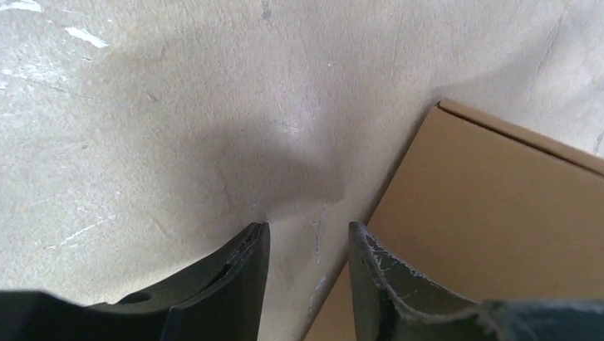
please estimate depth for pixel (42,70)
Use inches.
The depth is 4.1 inches.
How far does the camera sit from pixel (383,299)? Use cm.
About 7.2 centimetres from the camera.
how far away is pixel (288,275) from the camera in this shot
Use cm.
Roughly 17.1 centimetres.
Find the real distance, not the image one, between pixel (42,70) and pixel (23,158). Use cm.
2.8 centimetres
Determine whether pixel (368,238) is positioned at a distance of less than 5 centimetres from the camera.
No.
